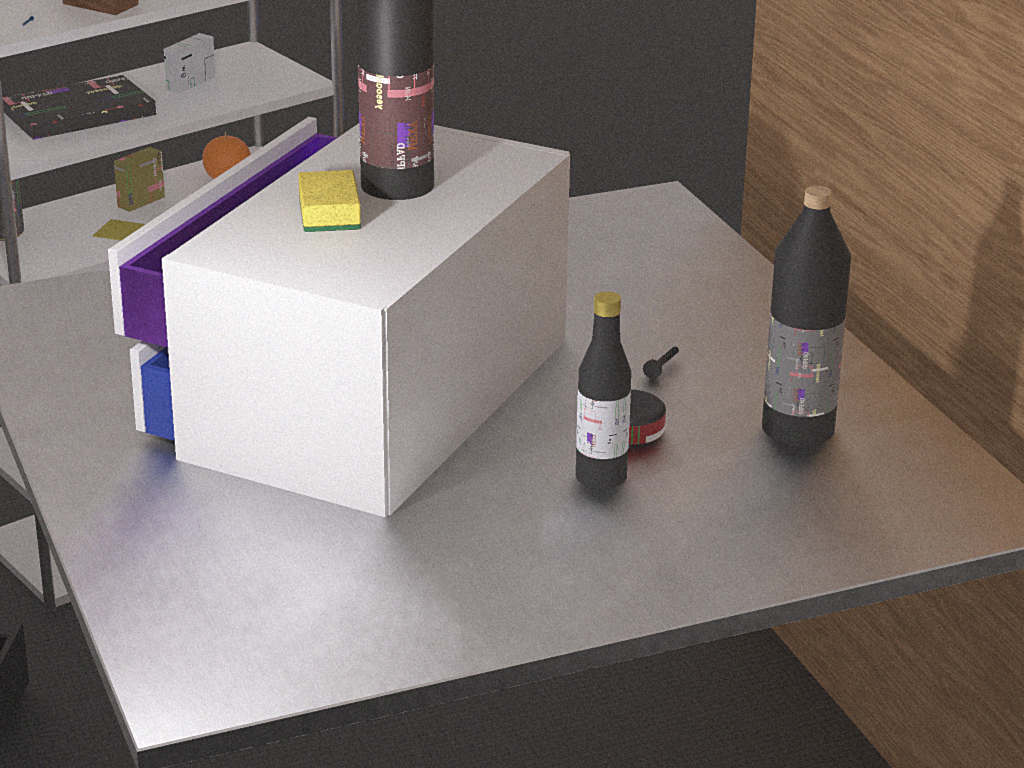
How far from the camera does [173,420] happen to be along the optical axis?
8.544 feet

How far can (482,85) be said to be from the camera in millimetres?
5643

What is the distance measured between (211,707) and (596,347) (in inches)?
23.97

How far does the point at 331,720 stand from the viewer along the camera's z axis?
2202 mm

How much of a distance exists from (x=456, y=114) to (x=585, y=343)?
2682 mm

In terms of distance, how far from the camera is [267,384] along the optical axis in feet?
8.166

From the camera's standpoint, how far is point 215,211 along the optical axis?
2.687 m

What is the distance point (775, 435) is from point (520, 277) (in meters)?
0.361

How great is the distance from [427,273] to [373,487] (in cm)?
24.8

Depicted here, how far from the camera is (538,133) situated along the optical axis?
5370mm

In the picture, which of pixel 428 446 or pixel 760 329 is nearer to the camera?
pixel 428 446

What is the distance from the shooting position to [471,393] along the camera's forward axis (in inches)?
103.75

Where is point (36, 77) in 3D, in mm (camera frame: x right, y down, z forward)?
(-1209, -779, 5655)

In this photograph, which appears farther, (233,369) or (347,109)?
(347,109)

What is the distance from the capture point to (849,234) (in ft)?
10.205

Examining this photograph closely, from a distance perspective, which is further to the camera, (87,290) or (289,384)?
(87,290)

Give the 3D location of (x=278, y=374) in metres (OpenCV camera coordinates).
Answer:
(-0.260, -0.011, 2.475)
